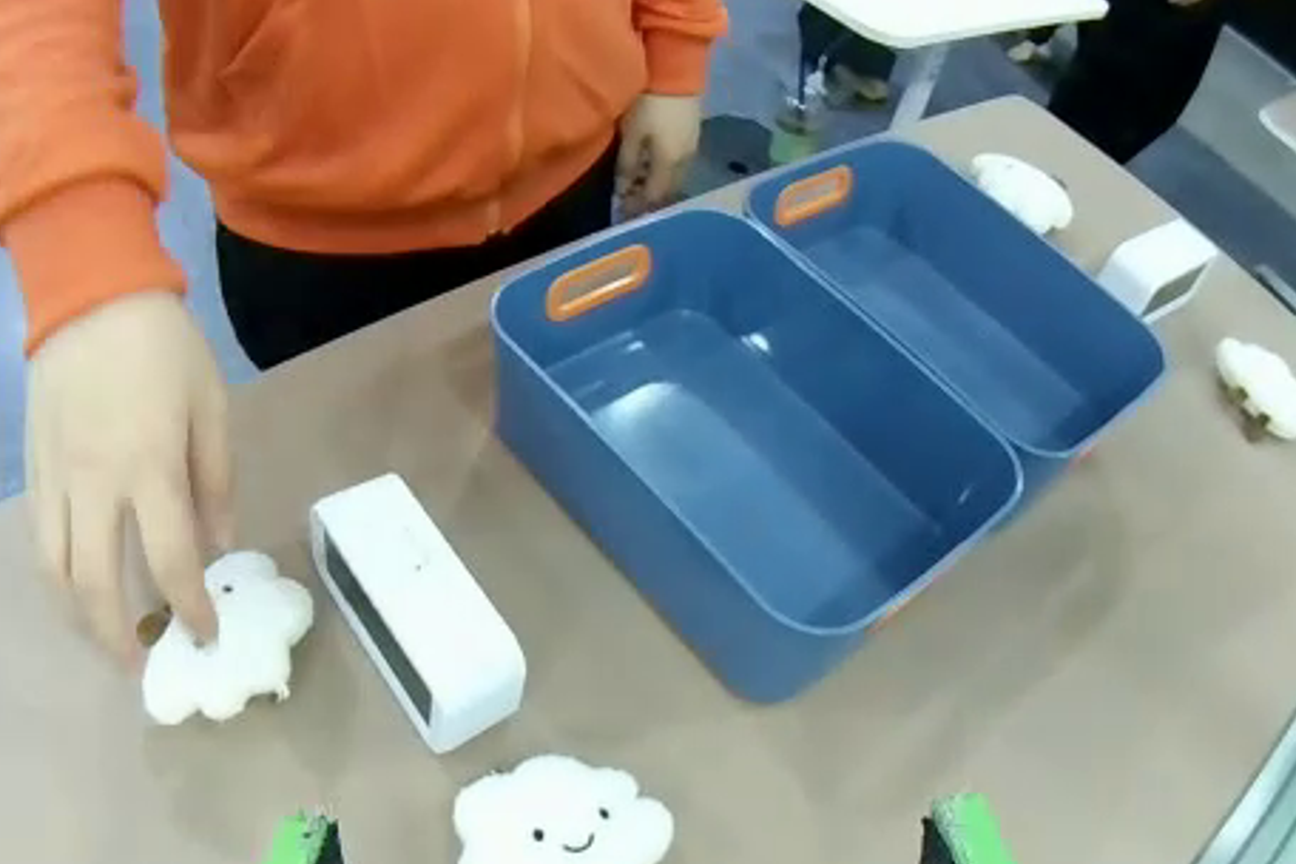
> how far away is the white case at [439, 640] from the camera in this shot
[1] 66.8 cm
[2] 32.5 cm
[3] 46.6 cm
[3] 46.6 cm
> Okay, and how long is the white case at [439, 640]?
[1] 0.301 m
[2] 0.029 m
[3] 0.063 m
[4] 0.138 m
[4] 0.138 m
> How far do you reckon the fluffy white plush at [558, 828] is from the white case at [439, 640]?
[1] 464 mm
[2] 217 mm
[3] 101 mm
[3] 101 mm
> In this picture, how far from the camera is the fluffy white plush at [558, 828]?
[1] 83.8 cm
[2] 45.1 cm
[2] 45.1 cm
